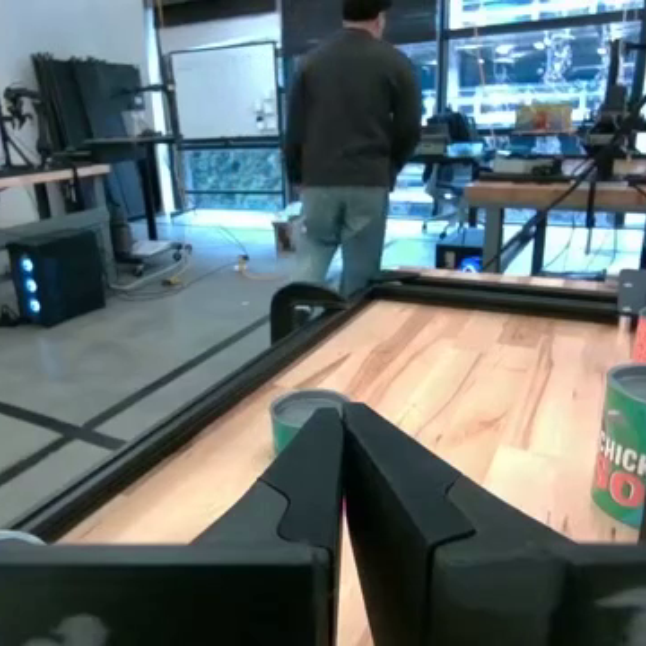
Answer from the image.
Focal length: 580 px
end effector approach distance the green can located at column 634, row 383 (cm) = 23.8
the green can located at column 634, row 383 sideways correction (cm; use signs: + is right) = 21.2
